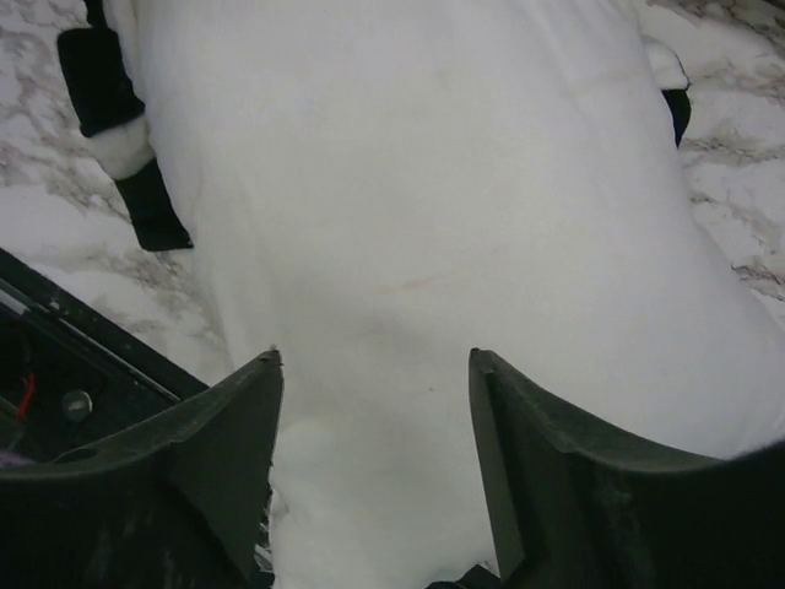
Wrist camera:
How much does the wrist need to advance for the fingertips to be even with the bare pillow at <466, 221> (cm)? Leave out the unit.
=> 8.1
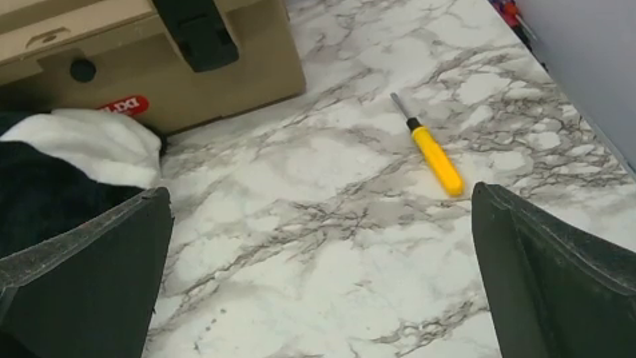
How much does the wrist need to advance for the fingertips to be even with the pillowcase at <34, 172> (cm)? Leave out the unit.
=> 16.8
